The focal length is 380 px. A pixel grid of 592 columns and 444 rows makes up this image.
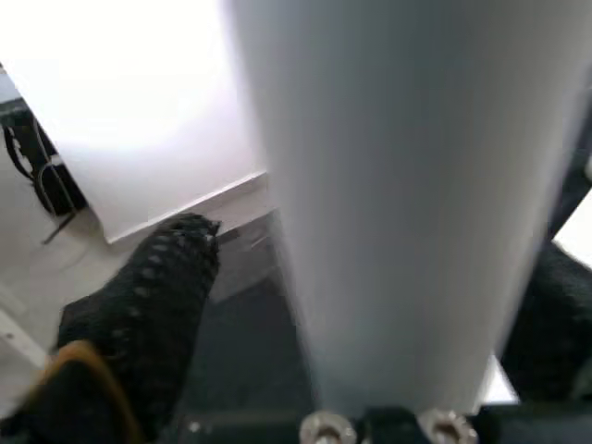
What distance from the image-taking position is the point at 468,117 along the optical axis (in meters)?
0.04

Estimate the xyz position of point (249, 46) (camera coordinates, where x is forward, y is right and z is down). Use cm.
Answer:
(4.8, -0.6, -2.3)

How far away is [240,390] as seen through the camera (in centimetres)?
22.0

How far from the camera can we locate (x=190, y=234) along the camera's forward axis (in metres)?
0.09

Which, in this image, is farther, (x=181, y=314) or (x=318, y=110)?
(x=181, y=314)

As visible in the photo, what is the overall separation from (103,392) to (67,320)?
0.052 ft

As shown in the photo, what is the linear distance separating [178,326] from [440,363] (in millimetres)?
52

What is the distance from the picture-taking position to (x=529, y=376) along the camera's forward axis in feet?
0.24

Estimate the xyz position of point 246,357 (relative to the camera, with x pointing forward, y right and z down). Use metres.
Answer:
(0.236, -0.033, 0.087)

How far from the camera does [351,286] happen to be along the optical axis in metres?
0.06

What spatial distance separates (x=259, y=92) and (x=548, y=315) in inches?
2.57

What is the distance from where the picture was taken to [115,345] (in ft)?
0.21

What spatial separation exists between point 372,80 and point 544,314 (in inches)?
2.28

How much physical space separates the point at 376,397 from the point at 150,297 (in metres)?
0.05

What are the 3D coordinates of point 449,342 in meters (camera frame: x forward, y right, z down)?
(0.067, 0.027, 0.022)

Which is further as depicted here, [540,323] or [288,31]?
[540,323]

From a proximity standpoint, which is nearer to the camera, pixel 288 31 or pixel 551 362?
pixel 288 31

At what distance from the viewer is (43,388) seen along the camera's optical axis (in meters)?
0.06

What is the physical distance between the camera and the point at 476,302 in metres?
0.06

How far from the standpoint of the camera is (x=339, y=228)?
0.179ft

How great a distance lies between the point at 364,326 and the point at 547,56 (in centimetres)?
4.9
